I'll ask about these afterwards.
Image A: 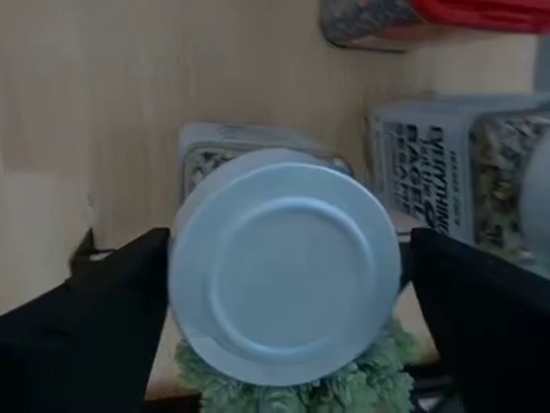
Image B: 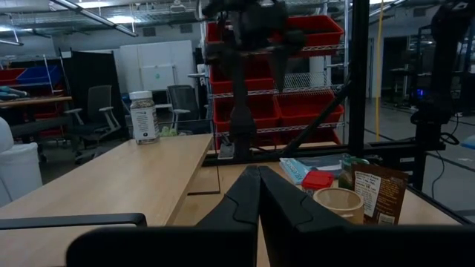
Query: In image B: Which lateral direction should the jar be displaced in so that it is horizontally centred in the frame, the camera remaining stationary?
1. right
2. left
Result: 1.
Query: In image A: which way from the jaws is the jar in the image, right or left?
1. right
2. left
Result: 1.
